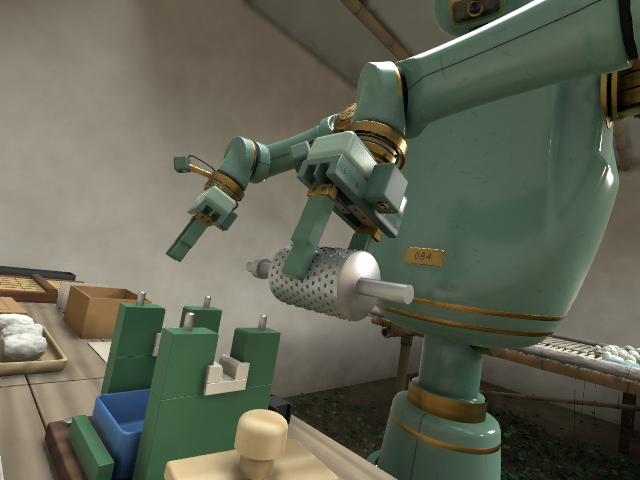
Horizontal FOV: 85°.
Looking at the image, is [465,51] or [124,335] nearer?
[465,51]

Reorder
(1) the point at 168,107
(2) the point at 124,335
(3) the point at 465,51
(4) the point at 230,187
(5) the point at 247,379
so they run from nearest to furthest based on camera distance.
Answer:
(3) the point at 465,51 → (5) the point at 247,379 → (2) the point at 124,335 → (4) the point at 230,187 → (1) the point at 168,107

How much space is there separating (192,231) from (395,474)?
0.497m

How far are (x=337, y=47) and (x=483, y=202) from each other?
8.068 feet

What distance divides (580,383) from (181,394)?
4.543 metres

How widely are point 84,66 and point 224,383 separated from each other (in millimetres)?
1918

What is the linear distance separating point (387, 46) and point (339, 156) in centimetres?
241.8

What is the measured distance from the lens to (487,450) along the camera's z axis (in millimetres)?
513

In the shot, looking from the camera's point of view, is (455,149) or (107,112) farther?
(107,112)

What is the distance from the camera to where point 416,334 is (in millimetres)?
629

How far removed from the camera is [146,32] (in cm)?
183.2

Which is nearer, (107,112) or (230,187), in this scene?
(230,187)

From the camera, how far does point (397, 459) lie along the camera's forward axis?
0.545 metres

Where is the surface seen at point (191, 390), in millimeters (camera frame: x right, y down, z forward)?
(-115, 134, 313)

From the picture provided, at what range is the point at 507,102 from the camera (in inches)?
19.53

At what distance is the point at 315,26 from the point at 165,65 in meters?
1.050

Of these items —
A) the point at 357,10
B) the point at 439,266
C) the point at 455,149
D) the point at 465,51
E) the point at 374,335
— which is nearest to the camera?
the point at 465,51

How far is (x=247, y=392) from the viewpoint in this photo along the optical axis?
0.356 metres

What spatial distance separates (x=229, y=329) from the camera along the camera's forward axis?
228.2 cm

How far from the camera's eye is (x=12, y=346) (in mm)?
526

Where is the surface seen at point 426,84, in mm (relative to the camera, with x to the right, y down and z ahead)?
(94, -138, 310)

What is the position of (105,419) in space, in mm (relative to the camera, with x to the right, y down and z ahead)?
(-203, 170, 332)

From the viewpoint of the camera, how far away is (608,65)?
23.2 cm
